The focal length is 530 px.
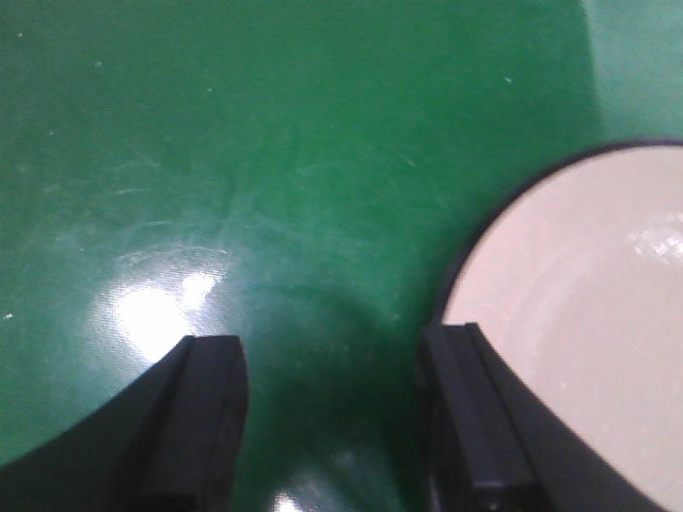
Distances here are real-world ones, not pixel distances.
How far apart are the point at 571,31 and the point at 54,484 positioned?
1.024ft

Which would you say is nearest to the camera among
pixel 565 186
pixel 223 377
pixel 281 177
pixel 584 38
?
pixel 223 377

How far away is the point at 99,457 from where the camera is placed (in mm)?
68

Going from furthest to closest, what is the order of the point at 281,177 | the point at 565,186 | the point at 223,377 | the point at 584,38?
the point at 584,38
the point at 281,177
the point at 565,186
the point at 223,377

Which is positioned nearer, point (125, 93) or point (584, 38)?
point (125, 93)

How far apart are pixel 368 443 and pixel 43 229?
0.167 m

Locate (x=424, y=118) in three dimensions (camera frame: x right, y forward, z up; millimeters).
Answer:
(46, 263, 59)

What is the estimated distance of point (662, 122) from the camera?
0.908 feet

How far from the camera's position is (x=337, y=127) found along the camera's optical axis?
0.259 metres

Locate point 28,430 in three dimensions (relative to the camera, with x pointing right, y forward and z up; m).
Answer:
(-0.120, 0.209, -0.077)

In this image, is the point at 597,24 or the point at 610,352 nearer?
the point at 610,352

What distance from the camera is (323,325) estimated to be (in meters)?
0.232

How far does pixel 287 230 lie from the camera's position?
24.2 centimetres

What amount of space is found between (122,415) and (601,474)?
6.6cm

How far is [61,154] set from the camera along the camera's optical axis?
9.39 inches

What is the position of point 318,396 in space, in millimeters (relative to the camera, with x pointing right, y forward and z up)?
(-5, 226, -69)

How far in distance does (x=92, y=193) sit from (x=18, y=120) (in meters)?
0.049

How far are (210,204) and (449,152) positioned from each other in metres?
0.118

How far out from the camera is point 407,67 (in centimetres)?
27.1

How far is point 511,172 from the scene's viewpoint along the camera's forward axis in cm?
25.7

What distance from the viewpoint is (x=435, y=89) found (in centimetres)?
26.9

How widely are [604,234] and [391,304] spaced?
0.310 feet

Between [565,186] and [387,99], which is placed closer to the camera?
[565,186]
